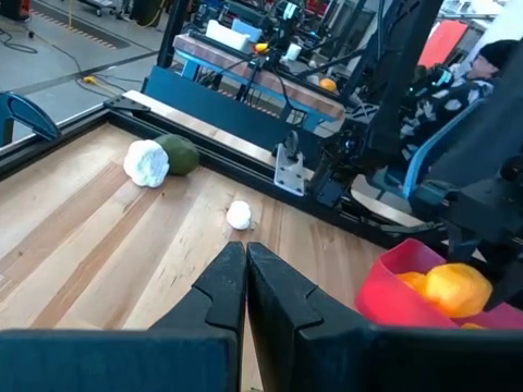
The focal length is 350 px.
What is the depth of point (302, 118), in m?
1.589
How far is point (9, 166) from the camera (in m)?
0.368
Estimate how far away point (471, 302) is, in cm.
34.2
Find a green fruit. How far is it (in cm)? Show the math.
Position in the image: (181, 148)
Endpoints: (171, 134), (188, 172)
Span in the image = √((188 − 171)² + (172 − 134)²) = 42 px
True span ≈ 5.8 cm
Depth = focal length × true span / span in the image = 350 × 5.8 / 42 = 48.3 cm
